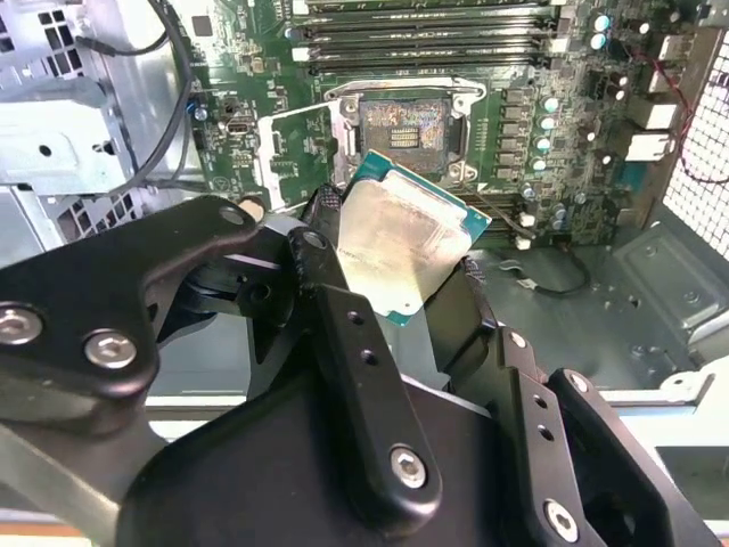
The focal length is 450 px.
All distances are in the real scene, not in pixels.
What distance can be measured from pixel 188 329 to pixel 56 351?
1.62 inches

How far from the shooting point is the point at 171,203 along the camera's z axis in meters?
0.36

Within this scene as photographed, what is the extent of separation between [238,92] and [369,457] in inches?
11.03

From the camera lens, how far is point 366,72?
0.28m

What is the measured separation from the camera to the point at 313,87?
0.940 feet

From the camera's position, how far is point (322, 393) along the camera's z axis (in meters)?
0.08

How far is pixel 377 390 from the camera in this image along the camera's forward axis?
0.07m

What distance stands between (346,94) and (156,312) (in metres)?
0.24

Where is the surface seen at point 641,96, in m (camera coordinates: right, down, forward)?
(0.171, -0.107, 0.273)

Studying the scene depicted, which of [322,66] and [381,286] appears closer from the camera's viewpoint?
[381,286]

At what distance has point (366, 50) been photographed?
27.1 centimetres

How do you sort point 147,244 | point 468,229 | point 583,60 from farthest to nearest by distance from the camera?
point 583,60 > point 468,229 > point 147,244

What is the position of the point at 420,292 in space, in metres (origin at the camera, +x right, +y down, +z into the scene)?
(0.020, 0.007, 0.153)

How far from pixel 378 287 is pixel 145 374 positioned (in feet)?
0.32

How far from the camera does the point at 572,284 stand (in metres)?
0.32

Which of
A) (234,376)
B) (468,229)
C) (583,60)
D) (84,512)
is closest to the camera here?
(84,512)

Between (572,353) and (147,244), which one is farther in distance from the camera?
(572,353)

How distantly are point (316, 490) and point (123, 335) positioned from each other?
3.4cm

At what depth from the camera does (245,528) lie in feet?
0.17

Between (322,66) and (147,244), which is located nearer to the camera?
(147,244)

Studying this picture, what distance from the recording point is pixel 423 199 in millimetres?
135

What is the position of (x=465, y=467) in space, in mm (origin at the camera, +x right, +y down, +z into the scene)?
(17, 33, 75)
